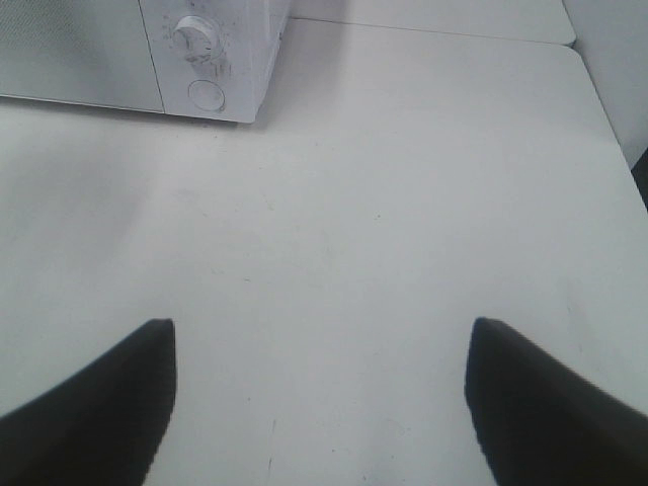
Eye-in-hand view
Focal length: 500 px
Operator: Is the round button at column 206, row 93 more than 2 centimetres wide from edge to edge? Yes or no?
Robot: Yes
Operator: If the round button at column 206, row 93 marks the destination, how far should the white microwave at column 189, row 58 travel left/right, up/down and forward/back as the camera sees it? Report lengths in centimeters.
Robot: 0.3 right, 1.9 down, 4.8 forward
